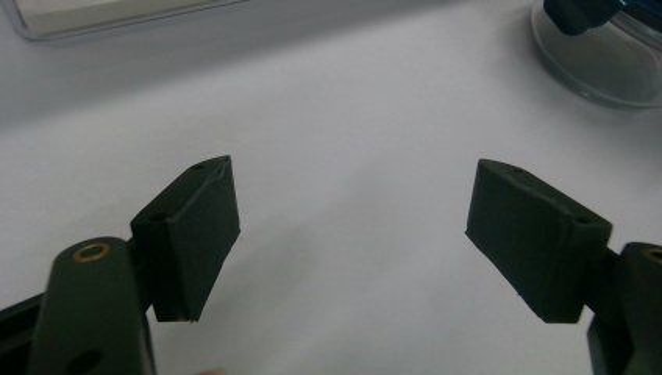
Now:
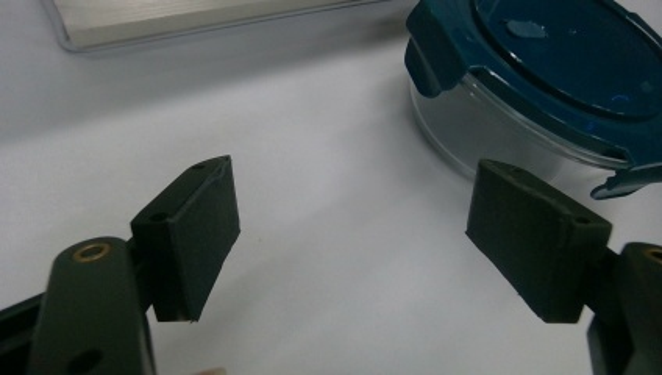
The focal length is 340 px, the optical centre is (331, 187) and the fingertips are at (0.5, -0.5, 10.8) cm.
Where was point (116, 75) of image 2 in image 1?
[82, 65]
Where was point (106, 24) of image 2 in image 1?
[67, 7]
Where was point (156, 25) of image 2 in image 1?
[125, 8]
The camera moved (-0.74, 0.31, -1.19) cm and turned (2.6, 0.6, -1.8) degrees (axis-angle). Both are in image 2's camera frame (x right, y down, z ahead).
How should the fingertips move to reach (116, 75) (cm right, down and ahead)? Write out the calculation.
In image 1: (82, 65)
Lens distortion: small
Without the rotation = (82, 65) rotated by (-2.6, -0.6, 1.8) degrees = (84, 74)
Shift in x = 84 − 116 = -32 px
Pixels from centre = 84 − 331 = -247 px
Depth = (focal length × move right − pixels from centre × move ahead) ÷ shift = (340 × (-0.74) − (-247) × (-1.19)) ÷ (-32) = (-251.6 − 293.93) ÷ (-32) = -545.53 ÷ (-32) = 17.0 cm
Right of the camera = (x − centre x) × depth ÷ focal length = (116 − 331) × 17.0 ÷ 340 = -10.8 cm
Down from the camera = (y − centre y) × depth ÷ focal length = (75 − 187) × 17.0 ÷ 340 = -5.6 cm
From the fingertips = (right, down, depth) − fingertips = (-10.8, -5.6, 17.0) − (0.5, -0.5, 10.8) = (-11.3, -5.1, 6.2) cm
Would closing now pinch that exact spot? no
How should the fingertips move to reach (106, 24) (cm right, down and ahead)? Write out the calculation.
In image 1: (67, 7)
Lens distortion: small
Without the rotation = (67, 7) rotated by (-2.6, -0.6, 1.8) degrees = (73, 17)
Shift in x = 73 − 106 = -33 px
Pixels from centre = 73 − 331 = -258 px
Depth = (focal length × move right − pixels from centre × move ahead) ÷ shift = (340 × (-0.74) − (-258) × (-1.19)) ÷ (-33) = (-251.6 − 307.02) ÷ (-33) = -558.62 ÷ (-33) = 16.9 cm
Right of the camera ≈ -11.3 cm
Down from the camera ≈ -8.2 cm
From the fingertips = (right, down, depth) − fingertips = (-11.3, -8.2, 16.9) − (0.5, -0.5, 10.8) = (-11.8, -7.7, 6.1) cm
Would closing now pinch that exact spot? no
